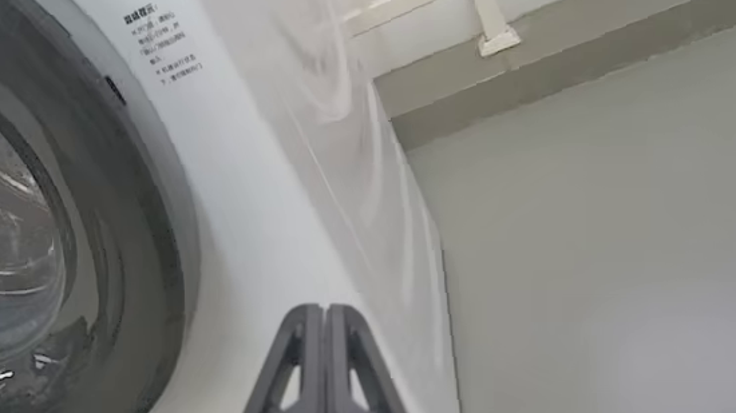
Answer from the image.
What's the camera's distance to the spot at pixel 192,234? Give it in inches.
Roughly 16.5 in from the viewpoint.

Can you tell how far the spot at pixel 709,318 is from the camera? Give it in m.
Roughly 0.623 m from the viewpoint.

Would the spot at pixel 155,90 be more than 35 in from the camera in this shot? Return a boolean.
False

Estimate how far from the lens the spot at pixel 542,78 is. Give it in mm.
Somewhere near 1084 mm.

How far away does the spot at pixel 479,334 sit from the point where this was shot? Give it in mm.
The spot at pixel 479,334 sits about 727 mm away.

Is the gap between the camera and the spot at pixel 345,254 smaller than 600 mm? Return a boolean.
True

